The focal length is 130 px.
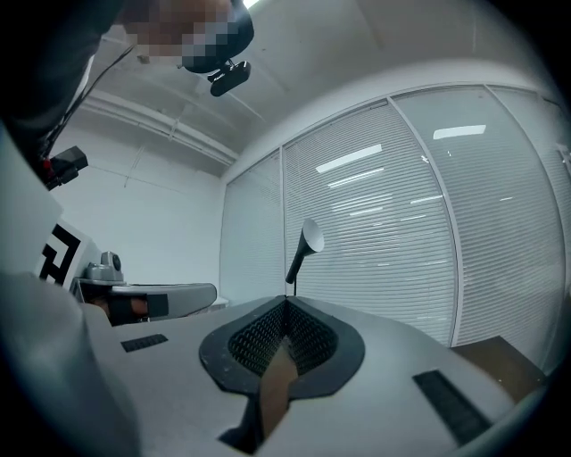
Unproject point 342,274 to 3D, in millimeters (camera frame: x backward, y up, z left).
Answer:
(-733, -258, -328)

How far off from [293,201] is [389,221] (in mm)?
686

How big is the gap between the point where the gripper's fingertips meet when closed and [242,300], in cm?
137.9

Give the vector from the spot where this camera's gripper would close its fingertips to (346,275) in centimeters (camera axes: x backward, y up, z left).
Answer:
(-61.0, -20.6, -35.6)

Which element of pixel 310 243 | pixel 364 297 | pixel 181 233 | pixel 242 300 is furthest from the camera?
pixel 181 233

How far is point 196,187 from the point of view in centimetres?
166.2

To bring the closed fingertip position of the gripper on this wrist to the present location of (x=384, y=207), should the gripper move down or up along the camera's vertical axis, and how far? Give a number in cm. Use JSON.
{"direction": "up", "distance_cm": 17.9}

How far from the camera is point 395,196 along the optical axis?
613 mm

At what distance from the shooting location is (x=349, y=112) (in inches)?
32.74

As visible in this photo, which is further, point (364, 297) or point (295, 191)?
point (295, 191)

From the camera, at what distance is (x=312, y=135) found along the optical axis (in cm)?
104.4

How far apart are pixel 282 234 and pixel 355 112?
45.95 inches

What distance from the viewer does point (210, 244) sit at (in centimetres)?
162.4

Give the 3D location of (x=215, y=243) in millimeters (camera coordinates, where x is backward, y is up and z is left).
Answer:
(-1674, -173, 935)

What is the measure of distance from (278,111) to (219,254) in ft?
6.74

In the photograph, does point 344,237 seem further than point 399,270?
Yes

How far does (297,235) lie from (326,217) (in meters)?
0.24

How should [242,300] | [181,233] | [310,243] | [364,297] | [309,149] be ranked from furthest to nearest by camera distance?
1. [181,233]
2. [242,300]
3. [309,149]
4. [364,297]
5. [310,243]

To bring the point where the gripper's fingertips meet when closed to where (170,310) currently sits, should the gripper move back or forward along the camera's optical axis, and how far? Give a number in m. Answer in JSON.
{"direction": "back", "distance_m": 0.022}

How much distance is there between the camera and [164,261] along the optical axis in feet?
3.91

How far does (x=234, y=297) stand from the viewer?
1329 mm

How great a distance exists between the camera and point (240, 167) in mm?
1671

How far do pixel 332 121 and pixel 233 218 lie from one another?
1439 mm

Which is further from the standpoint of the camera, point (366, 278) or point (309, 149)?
point (309, 149)

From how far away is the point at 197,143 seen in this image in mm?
1399

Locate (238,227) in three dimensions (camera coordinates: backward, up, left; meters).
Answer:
(-1.460, 0.034, 0.526)

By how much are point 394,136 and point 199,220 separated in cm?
213.8
